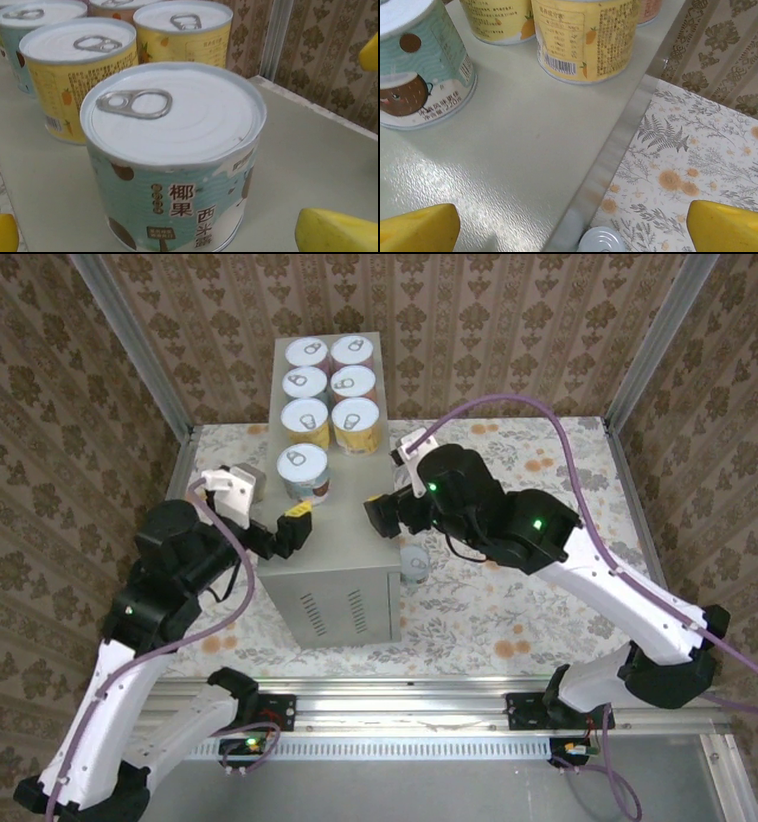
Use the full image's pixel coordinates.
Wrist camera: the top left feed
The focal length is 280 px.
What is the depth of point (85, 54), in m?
0.167
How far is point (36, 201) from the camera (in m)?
0.154
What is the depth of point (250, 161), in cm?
10.5
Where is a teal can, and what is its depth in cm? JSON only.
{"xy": [173, 165], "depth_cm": 8.9}
